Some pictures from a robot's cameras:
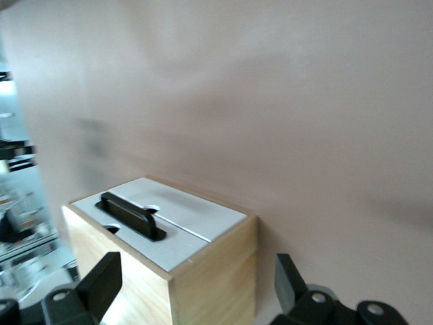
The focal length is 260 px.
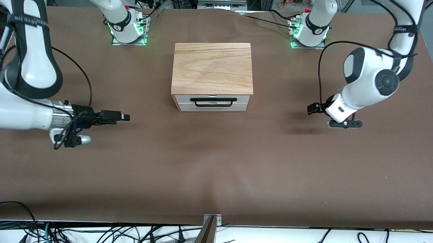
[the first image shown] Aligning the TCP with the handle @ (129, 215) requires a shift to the left.
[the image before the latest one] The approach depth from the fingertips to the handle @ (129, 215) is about 27.9 cm.
